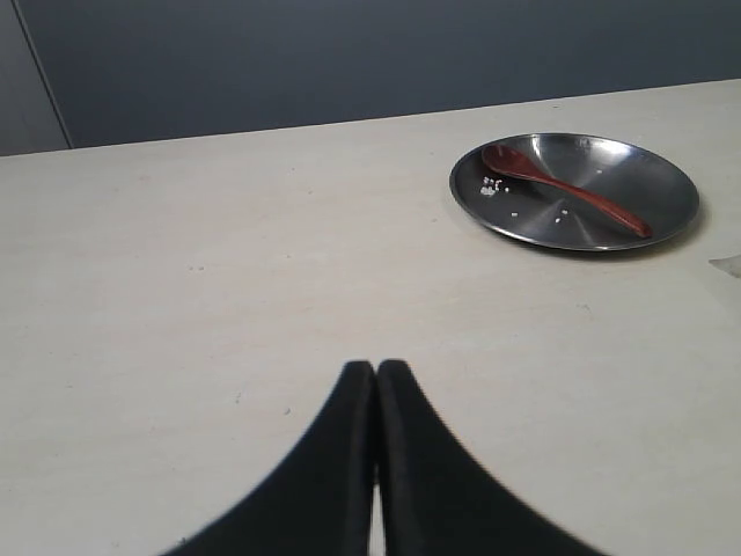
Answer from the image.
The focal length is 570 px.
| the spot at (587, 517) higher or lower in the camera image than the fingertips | Lower. |
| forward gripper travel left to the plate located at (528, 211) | 14 inches. |
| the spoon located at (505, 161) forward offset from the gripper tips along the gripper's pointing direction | 17 inches. |
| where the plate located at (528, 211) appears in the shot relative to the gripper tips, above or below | Above. |
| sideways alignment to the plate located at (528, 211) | Right by 5 inches. |
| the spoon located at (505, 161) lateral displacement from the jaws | Right by 5 inches. |
